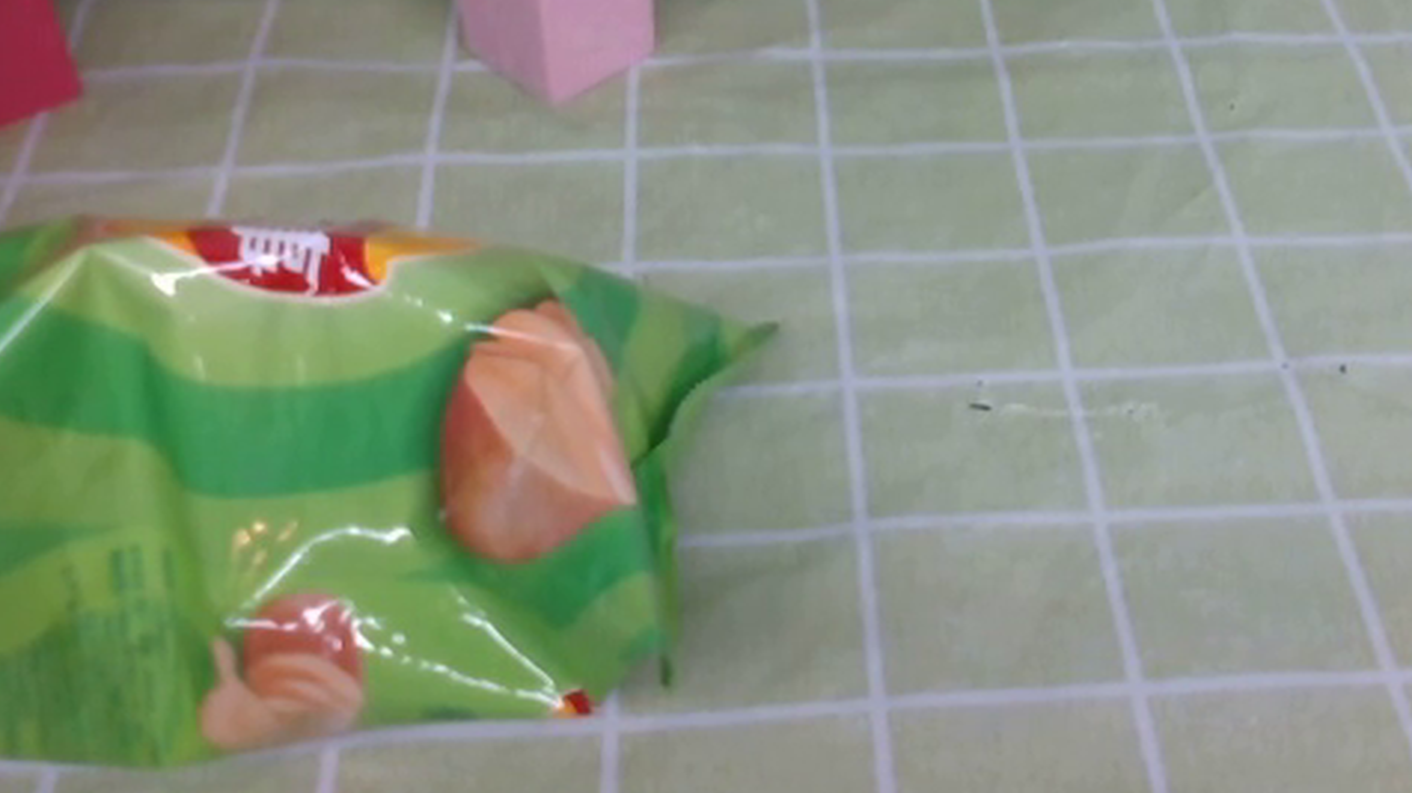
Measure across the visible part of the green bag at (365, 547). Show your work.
Physical span ≈ 9.0 cm
Edge pixels: (365, 230), (365, 726)
Span in the image = 726 - 230 = 496 px
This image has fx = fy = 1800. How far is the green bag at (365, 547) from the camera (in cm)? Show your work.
Depth = focal length * physical span / span in the image = 1800 * 9.0 / 496 = 32.7 cm
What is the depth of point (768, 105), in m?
0.471
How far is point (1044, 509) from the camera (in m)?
0.375
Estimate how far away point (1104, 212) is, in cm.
44.4
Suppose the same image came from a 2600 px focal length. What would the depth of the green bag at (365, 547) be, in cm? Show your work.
Depth = focal length * physical span / span in the image = 2600 * 9.0 / 496 = 47.2 cm
